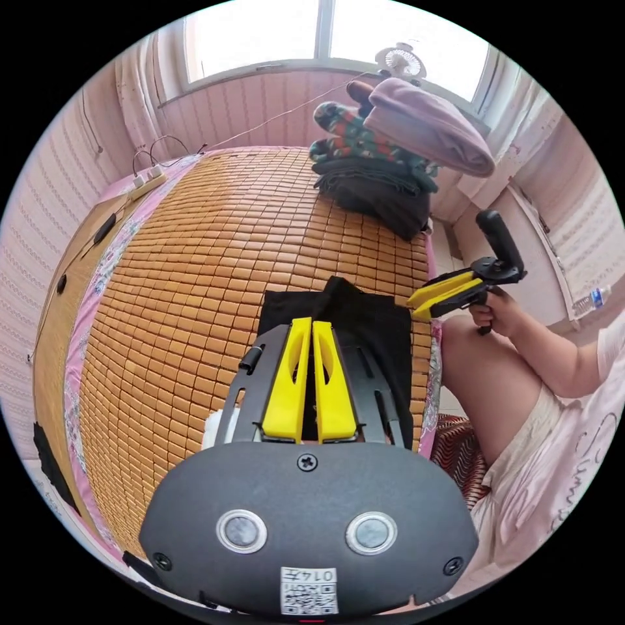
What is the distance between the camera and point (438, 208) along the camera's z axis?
112.2 centimetres

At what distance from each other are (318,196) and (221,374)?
0.462 meters

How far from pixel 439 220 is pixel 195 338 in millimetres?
1781

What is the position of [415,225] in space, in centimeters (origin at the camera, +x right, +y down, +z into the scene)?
(21.9, -20.3, 33.4)

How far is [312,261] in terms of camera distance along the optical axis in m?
0.344

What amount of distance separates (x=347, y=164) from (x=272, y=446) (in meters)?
0.453

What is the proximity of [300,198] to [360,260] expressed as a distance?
0.809 ft

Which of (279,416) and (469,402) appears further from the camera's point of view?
(469,402)

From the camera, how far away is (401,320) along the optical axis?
311 mm

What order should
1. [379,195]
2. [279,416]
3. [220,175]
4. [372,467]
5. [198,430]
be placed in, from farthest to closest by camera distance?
[220,175] > [379,195] > [198,430] > [279,416] > [372,467]

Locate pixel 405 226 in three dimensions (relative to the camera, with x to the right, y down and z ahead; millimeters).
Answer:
(197, -203, 343)

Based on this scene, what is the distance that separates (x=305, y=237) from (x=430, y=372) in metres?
0.362

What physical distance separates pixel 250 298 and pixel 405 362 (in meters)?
0.293

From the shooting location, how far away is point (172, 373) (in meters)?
0.262

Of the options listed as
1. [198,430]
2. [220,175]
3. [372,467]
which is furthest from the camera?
[220,175]

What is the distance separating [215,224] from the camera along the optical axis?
14.82 inches

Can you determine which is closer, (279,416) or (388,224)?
(279,416)

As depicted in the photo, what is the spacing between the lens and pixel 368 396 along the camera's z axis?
72mm

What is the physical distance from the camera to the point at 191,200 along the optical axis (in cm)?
42.1

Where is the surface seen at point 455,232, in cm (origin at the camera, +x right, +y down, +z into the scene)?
(116.8, -71.6, 115.6)

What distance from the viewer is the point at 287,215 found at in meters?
0.390

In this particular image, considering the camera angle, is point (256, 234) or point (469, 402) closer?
point (469, 402)

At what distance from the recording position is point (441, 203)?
1.072 m
